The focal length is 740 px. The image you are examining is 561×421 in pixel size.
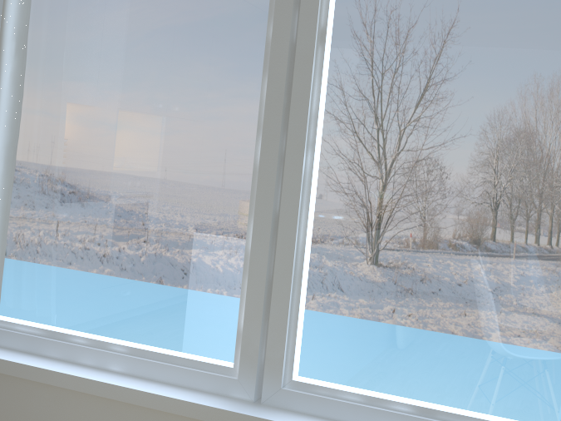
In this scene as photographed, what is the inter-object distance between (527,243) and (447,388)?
50 centimetres

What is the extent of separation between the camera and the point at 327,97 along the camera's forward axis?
2.34 m

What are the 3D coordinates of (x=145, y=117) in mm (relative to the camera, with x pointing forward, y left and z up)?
(2597, 473, 326)

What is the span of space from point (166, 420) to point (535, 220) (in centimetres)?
135

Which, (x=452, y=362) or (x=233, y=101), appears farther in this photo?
(x=233, y=101)

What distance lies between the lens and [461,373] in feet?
7.23

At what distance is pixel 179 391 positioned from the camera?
2.49 meters

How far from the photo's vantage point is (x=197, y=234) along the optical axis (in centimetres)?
253

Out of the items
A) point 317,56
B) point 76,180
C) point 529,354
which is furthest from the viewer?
point 76,180

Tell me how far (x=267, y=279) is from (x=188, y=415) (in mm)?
491

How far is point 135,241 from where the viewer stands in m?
2.63

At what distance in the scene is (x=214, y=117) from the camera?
2493mm

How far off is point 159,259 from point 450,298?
1.01 metres

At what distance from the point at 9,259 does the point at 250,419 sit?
1.15 m

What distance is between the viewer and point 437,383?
223 cm

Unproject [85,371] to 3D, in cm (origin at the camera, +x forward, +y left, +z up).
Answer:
(262, 66, -55)

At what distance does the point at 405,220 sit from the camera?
225 cm

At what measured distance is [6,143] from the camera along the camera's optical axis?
8.72 feet

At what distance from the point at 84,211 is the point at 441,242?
1.29 m

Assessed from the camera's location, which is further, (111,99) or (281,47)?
(111,99)

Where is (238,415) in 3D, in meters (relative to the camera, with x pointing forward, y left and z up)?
(2.34, 0.13, -0.63)

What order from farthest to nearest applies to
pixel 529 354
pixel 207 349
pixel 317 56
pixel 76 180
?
pixel 76 180 > pixel 207 349 > pixel 317 56 > pixel 529 354
